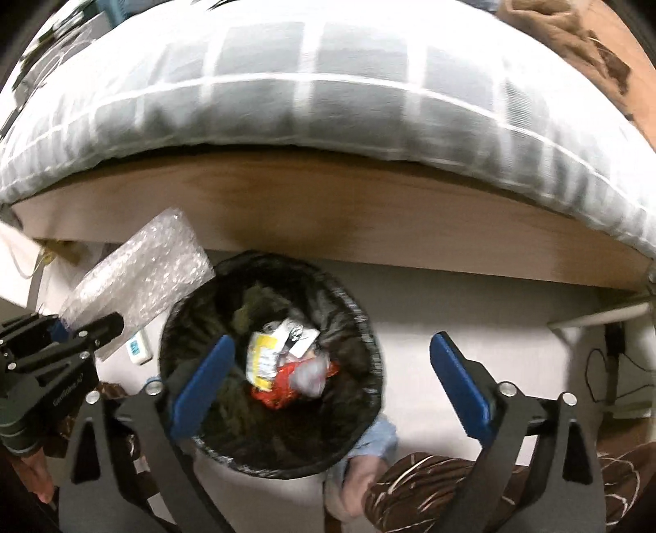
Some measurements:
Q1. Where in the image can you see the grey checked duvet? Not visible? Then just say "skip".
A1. (328, 90)

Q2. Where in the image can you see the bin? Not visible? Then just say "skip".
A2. (365, 329)

